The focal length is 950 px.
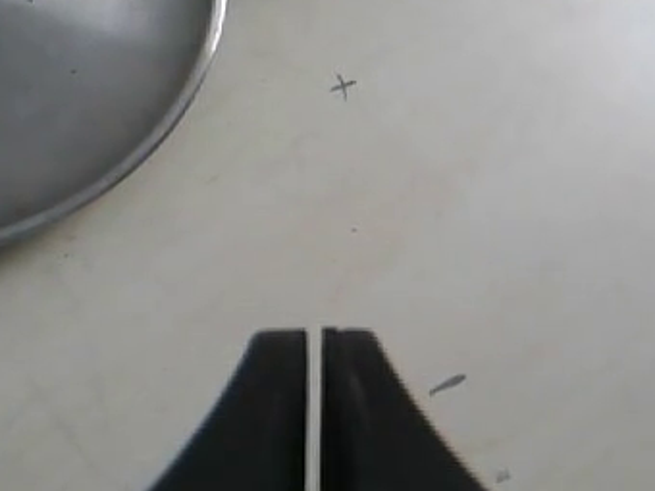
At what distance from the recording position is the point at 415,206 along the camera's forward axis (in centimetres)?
32.1

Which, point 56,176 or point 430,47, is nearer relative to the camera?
point 56,176

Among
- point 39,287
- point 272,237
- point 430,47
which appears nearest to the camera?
point 39,287

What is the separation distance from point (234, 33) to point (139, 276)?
90 mm

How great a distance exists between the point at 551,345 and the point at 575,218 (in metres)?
0.05

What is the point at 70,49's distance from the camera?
29.3 cm

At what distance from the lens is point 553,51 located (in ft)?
1.17

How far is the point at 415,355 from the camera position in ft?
1.01

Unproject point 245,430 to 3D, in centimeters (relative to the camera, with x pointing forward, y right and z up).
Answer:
(9.2, -0.8, -1.7)

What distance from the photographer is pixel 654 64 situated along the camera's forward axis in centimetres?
36.8

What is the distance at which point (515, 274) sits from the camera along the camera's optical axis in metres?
0.33

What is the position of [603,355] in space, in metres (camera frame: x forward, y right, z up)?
(0.329, 0.093, -0.036)

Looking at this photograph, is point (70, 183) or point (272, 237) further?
point (272, 237)

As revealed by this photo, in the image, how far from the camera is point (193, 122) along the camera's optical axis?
303mm

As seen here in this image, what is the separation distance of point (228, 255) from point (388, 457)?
0.21 m

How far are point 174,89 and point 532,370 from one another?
148mm

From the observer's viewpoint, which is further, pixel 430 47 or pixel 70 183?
pixel 430 47

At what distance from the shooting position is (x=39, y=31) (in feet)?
0.96

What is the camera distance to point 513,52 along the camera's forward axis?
34.9 cm

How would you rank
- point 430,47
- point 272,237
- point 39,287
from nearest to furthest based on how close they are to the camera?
point 39,287 → point 272,237 → point 430,47

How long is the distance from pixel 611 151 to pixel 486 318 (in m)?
0.09

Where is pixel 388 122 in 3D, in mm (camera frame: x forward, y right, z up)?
(325, 21, 43)

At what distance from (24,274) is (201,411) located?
0.07 metres
